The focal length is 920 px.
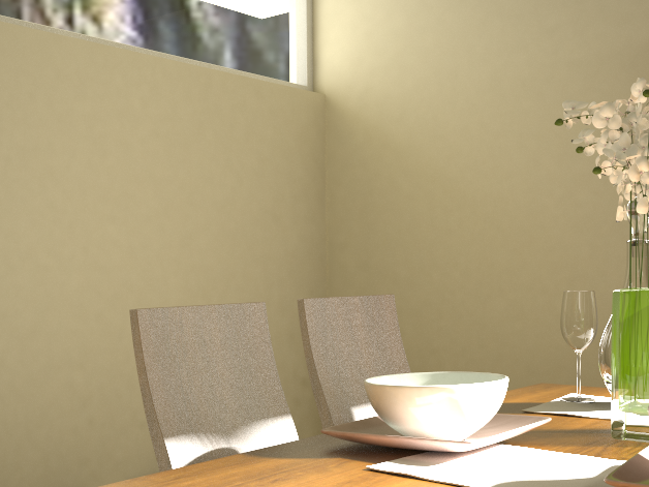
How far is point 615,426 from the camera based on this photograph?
1544mm

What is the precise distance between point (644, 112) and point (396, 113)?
4.14 metres

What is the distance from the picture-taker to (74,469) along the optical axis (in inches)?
170

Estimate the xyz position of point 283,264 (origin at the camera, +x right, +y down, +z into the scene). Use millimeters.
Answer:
(-251, 127, 5610)

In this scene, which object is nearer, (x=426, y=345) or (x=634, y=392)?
(x=634, y=392)

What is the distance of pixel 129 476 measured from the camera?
4580mm

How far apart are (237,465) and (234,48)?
14.5 ft

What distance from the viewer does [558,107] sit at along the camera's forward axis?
16.6ft

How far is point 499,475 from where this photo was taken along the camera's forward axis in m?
1.26

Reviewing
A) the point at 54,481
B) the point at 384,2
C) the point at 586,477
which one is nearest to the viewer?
the point at 586,477

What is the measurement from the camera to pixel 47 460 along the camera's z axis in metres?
4.18

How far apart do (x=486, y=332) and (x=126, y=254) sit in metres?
2.08

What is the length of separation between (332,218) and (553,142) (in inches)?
59.7

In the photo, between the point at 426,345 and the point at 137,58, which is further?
the point at 426,345

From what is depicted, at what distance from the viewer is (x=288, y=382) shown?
5619mm

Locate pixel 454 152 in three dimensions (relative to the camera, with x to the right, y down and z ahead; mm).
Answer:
(746, -522, 5416)

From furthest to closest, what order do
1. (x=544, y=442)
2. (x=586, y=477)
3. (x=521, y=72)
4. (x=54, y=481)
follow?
(x=521, y=72)
(x=54, y=481)
(x=544, y=442)
(x=586, y=477)

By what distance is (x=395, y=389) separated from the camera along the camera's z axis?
1415mm

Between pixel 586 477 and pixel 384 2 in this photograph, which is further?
pixel 384 2

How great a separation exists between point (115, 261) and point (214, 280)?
28.5 inches

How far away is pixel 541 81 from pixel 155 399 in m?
4.05

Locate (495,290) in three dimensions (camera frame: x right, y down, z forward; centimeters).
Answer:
(96, 27, 524)

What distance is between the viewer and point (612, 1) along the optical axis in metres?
4.89
